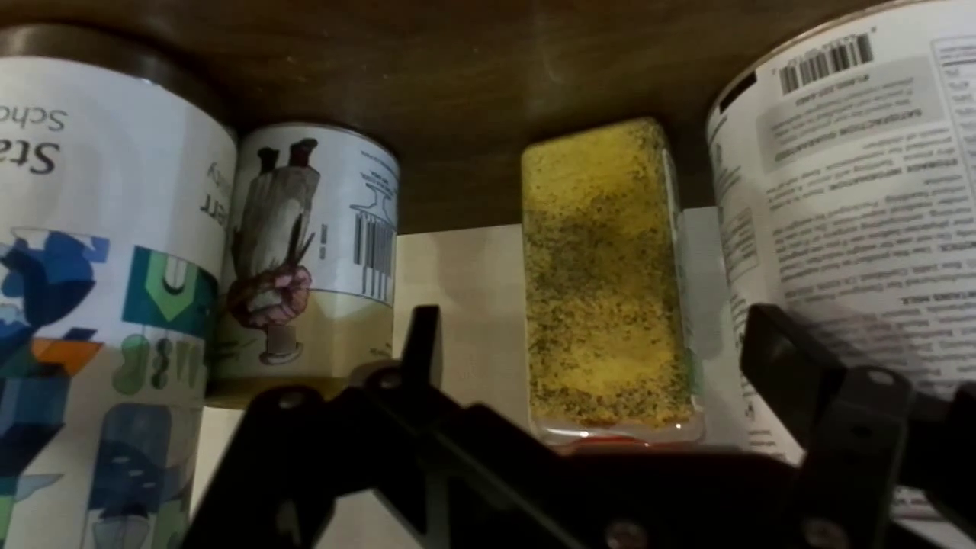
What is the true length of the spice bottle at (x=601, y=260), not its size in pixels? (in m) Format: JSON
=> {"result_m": 0.112}
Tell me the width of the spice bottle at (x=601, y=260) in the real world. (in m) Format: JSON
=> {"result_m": 0.054}
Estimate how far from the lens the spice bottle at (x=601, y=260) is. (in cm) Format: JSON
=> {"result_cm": 19.6}
